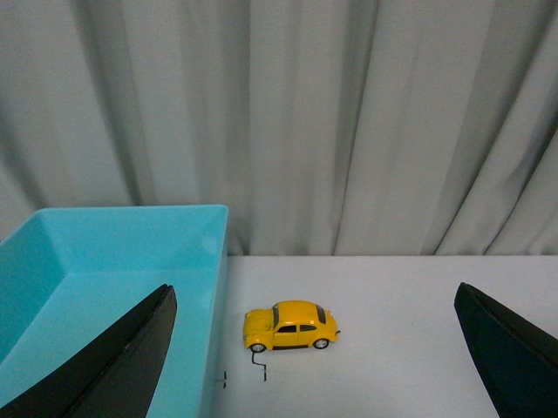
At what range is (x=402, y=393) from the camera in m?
0.350

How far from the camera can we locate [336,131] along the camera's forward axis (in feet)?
1.380

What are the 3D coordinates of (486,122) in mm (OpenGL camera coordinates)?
(257, 114, -427)

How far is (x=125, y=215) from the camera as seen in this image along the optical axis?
0.436 metres

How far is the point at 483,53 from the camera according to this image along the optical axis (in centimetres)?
37.7

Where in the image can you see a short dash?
(224, 379)

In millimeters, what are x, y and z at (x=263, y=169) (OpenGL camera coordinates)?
(-19, 56, -439)

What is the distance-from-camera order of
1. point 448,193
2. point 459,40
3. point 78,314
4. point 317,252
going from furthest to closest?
point 317,252 > point 448,193 > point 78,314 > point 459,40

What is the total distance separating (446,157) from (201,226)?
32.0 centimetres

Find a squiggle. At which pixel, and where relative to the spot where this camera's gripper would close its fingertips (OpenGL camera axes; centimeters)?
(265,377), offset (-2.3, -14.8, -25.8)

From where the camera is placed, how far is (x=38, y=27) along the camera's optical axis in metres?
0.342

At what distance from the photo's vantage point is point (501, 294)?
0.465 m

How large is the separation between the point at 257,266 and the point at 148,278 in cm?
15.0

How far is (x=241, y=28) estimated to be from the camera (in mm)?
366

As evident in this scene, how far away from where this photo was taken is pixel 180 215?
0.441 metres

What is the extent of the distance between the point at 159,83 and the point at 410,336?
406mm

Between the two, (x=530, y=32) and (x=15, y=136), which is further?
(x=15, y=136)

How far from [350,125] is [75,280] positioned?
1.356 feet

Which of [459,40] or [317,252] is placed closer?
[459,40]
